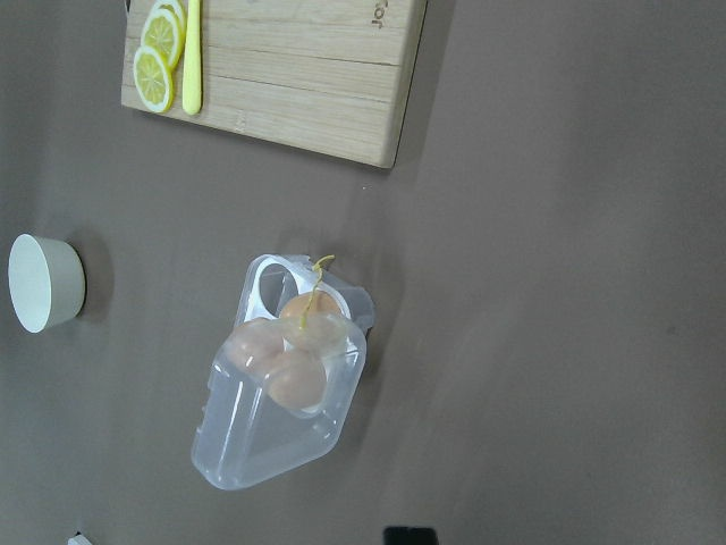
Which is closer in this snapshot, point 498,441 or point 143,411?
point 498,441

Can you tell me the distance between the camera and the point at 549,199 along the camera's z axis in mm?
301

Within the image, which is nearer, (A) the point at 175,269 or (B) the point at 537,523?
(B) the point at 537,523

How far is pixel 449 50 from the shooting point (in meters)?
0.33

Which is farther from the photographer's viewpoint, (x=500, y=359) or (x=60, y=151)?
(x=60, y=151)

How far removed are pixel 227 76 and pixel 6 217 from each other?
1.798 feet

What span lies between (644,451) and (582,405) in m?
0.04

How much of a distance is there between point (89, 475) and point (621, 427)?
66.8 centimetres

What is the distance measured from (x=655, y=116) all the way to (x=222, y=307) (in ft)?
1.23

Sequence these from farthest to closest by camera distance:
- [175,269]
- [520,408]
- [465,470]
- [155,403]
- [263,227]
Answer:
[155,403] > [175,269] > [263,227] > [465,470] > [520,408]

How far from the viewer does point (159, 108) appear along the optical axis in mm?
484

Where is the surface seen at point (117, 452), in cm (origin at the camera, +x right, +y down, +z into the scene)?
(-30.0, 22.1, 63.6)

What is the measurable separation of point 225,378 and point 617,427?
0.21m

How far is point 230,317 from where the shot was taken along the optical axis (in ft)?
1.59

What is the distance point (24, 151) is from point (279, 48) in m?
0.52

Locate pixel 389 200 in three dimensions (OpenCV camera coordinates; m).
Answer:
(0.018, -0.049, 0.366)

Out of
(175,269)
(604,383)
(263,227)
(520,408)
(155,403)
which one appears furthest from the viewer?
(155,403)

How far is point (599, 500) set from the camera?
30.0 centimetres

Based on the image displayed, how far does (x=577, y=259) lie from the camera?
295 mm

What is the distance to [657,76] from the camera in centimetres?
26.4

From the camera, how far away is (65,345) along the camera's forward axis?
69.5 cm

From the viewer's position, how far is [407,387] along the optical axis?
0.37 m

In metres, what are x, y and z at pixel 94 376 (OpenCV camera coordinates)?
(-0.336, 0.131, 0.653)
